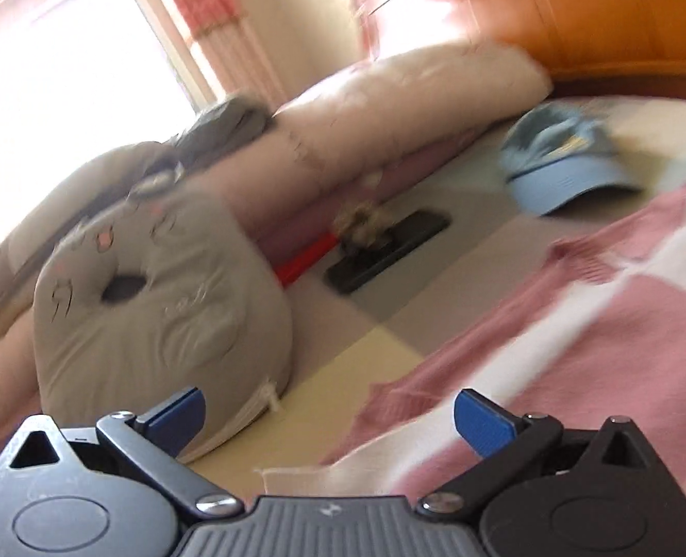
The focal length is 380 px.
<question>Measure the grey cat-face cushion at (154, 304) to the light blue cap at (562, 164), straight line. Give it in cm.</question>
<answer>45.5</answer>
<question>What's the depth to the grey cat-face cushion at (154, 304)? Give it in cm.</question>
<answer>34.5</answer>
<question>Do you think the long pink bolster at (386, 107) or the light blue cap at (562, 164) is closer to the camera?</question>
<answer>light blue cap</answer>
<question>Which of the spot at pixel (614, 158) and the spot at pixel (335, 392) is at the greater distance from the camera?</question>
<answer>spot at pixel (614, 158)</answer>
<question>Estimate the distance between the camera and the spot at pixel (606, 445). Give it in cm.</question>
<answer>7.0</answer>
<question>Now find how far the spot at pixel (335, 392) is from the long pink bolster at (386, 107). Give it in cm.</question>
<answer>47.1</answer>
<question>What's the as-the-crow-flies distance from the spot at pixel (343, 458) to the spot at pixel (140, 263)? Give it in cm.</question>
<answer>31.6</answer>
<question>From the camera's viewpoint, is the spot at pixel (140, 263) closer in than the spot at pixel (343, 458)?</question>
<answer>no</answer>
